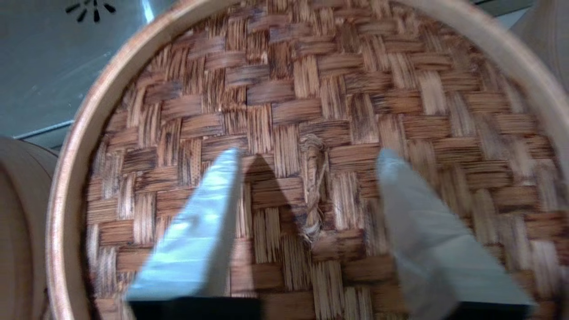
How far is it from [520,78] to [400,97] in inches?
2.49

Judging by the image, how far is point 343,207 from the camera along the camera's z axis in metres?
0.13

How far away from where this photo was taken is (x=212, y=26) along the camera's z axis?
0.18 meters

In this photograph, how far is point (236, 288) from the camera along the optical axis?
0.13m

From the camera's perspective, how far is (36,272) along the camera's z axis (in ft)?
0.54

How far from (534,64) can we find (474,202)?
7.8 centimetres

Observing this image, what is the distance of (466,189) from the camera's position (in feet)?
0.44

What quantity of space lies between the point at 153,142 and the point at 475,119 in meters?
0.17

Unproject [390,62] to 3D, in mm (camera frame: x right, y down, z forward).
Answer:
(55, -53, 153)

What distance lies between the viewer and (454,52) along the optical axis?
155 millimetres

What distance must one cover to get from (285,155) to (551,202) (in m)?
0.13

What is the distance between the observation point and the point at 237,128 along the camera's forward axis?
0.15 metres

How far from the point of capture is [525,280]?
0.13 m

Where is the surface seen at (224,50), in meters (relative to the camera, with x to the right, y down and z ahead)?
(-0.036, -0.064, 0.168)

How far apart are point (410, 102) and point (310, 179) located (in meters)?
0.07

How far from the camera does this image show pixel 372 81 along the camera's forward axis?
0.15 m

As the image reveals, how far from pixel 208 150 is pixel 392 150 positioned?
93mm

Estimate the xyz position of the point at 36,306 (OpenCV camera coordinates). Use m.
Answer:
(-0.141, 0.082, 0.161)
